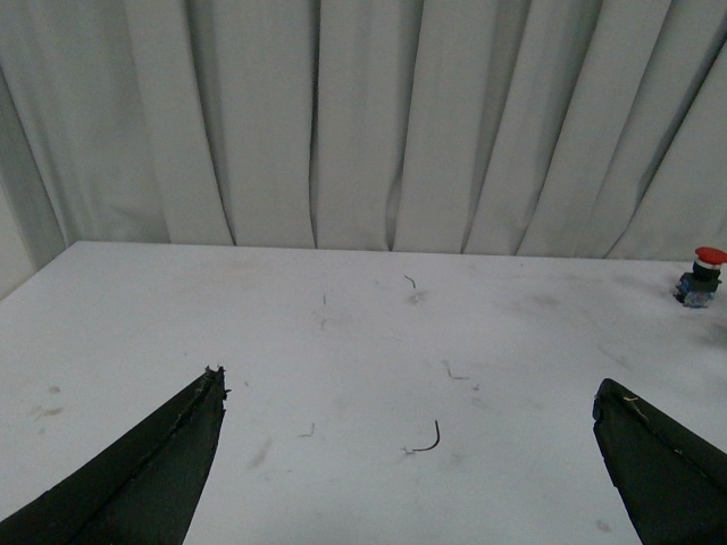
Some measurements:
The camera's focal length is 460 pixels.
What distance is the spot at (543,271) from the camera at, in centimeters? I'd estimate 66.5 centimeters.
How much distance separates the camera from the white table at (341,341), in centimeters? 51.2 centimeters from the camera.
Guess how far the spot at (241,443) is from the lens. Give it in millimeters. The depth is 386 millimeters.
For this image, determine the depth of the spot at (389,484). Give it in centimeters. The depth is 36.0 centimeters.
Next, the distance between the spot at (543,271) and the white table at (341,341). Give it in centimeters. I get 33.7 centimeters.
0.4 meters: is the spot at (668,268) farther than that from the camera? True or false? True
